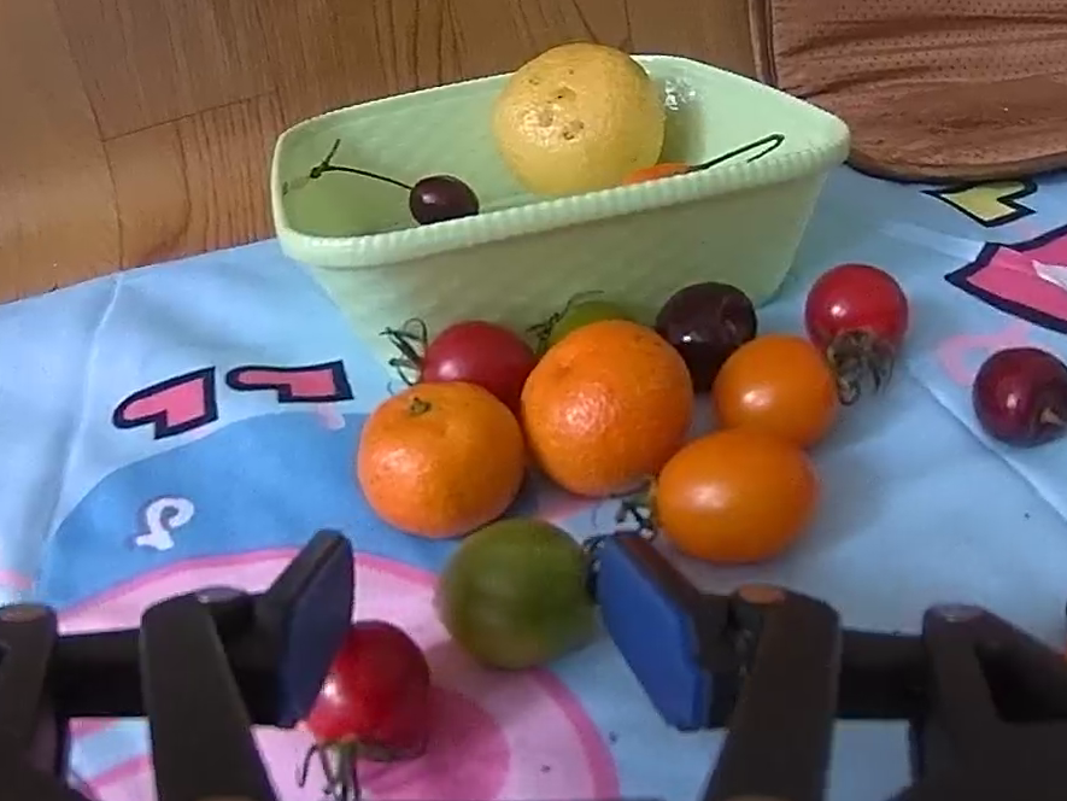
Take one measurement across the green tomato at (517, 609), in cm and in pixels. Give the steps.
True span ≈ 2.9 cm
Opposite edges: (504, 520), (526, 668)
Span in the image = √((526 − 504)² + (668 − 520)²) = 150 px
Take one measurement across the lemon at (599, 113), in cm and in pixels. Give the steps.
True span ≈ 6.7 cm
Opposite edges: (494, 133), (666, 102)
Span in the image = √((666 − 494)² + (133 − 102)²) = 175 px
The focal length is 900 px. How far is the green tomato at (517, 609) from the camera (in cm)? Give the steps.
Distance from the camera = focal length × true span / span in the image = 900 × 2.9 / 150 = 17.4 cm
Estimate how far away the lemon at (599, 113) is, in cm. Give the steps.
Distance from the camera = focal length × true span / span in the image = 900 × 6.7 / 175 = 34.5 cm
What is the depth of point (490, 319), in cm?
24.1
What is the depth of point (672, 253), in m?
0.241
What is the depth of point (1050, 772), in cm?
5.6
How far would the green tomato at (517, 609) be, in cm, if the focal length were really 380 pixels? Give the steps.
Distance from the camera = focal length × true span / span in the image = 380 × 2.9 / 150 = 7.3 cm
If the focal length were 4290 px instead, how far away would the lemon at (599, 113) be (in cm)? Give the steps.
Distance from the camera = focal length × true span / span in the image = 4290 × 6.7 / 175 = 164.2 cm
